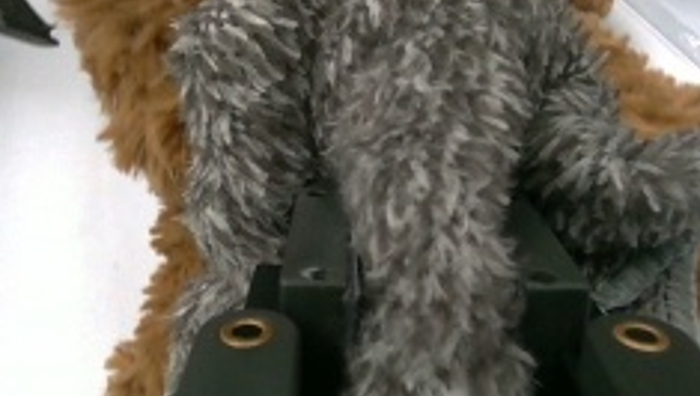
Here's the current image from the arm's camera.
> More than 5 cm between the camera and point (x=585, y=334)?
Yep.
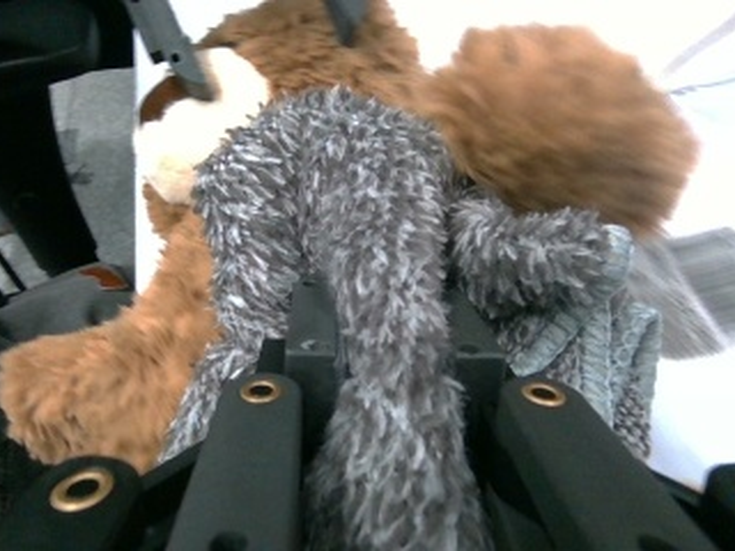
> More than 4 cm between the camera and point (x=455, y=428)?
Yep.
